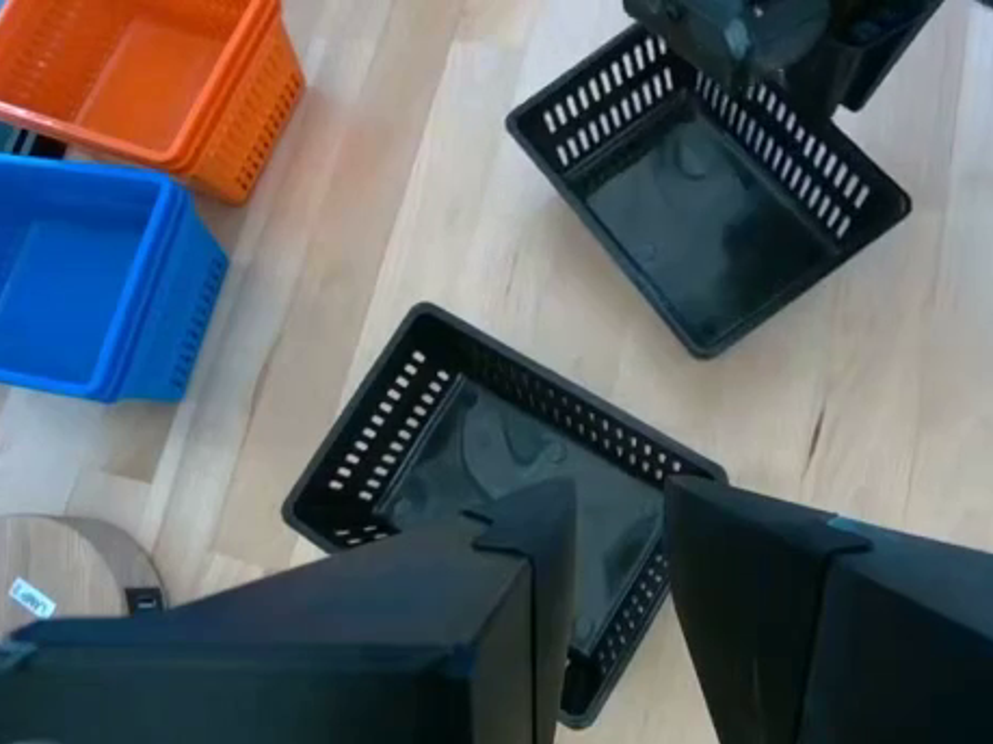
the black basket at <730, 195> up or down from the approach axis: Up
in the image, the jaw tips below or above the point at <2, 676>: Above
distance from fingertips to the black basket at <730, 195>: 29.8 centimetres
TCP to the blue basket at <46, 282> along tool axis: 30.2 centimetres
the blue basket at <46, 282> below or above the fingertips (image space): Above
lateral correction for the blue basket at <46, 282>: Left
